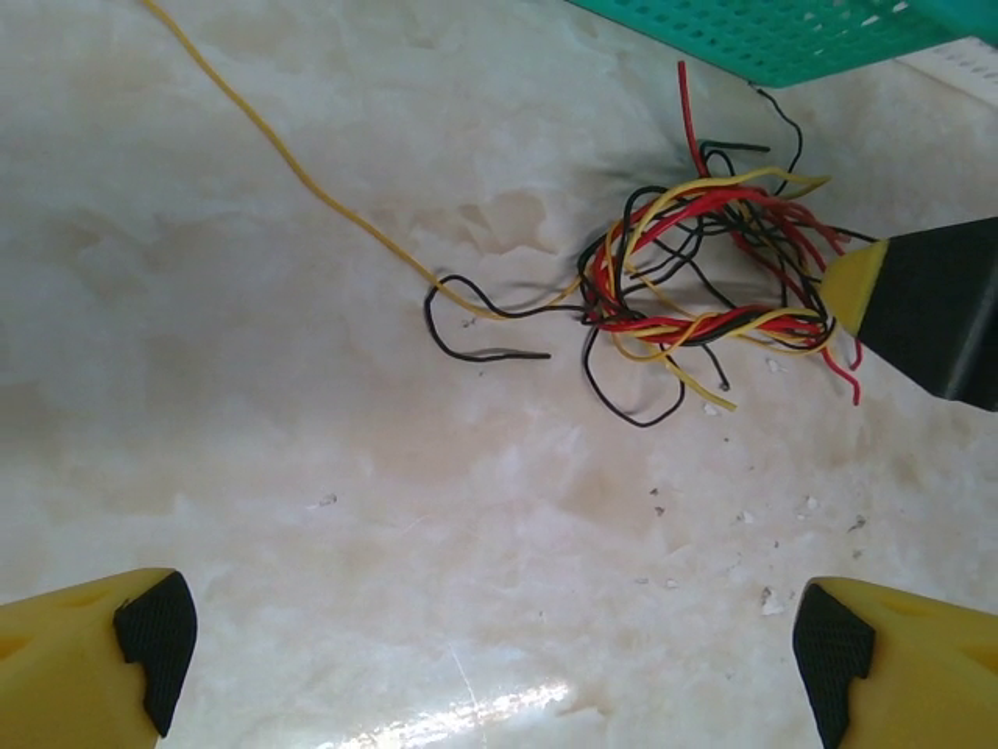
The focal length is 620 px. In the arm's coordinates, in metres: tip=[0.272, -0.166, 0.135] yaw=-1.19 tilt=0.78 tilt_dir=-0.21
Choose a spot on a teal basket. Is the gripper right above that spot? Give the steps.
Teal basket: pixel (774, 42)
Spot straight below the gripper: (312, 539)
Error right in the picture ≈ 0.184 m
Error up in the picture ≈ 0.216 m
Picture right, in the arm's axes = (cos(yaw), sin(yaw)) = (cos(-1.19), sin(-1.19)) = (0.372, -0.928)
Picture up, in the arm's axes = (-sin(yaw), cos(yaw)) = (0.928, 0.372)
Move = error right × picture right + error up × picture up = 0.184 × (0.372, -0.928) + 0.216 × (0.928, 0.372) = (0.269, -0.090) m
New position = tip + move = (0.272, -0.166) + (0.269, -0.090) = (0.541, -0.256) m
Length of the move = √(0.269² + (-0.090)²) = 0.284 m
Lined up (within 0.02 m)? 0.284 ≥ 0.02, so no
